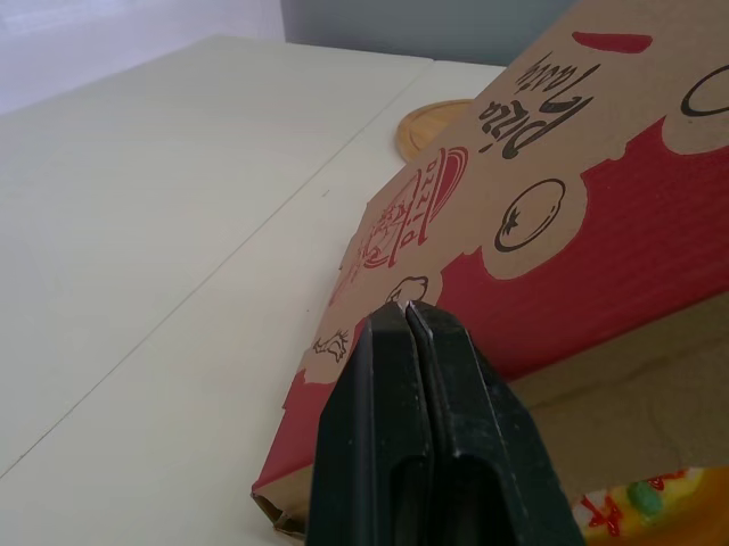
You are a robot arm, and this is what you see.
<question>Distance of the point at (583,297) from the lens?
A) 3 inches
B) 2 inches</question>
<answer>A</answer>
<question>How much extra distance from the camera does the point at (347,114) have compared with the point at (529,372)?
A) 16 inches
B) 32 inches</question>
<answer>A</answer>
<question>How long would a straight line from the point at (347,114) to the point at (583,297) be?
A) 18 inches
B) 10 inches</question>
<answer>A</answer>
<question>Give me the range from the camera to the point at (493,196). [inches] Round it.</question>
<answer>5 inches</answer>
